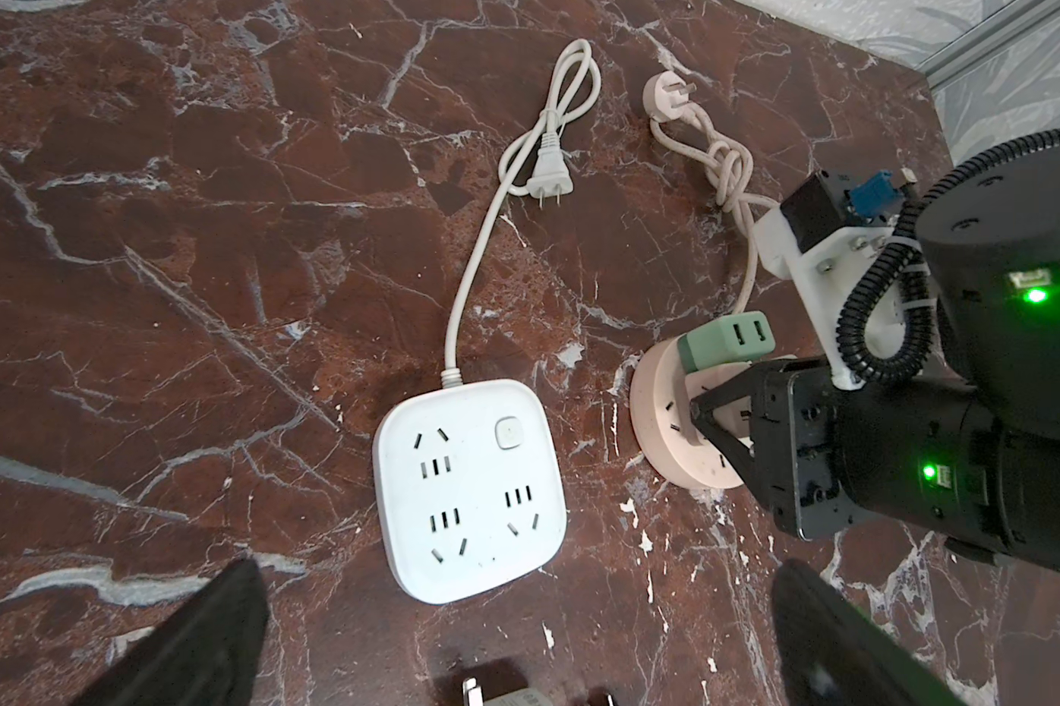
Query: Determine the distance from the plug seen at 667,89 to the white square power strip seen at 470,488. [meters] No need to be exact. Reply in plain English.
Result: Best guess: 0.34 meters.
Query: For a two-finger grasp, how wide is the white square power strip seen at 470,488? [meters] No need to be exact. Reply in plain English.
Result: I'd say 0.10 meters.
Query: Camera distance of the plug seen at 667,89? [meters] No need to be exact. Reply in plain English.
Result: Close to 0.43 meters.
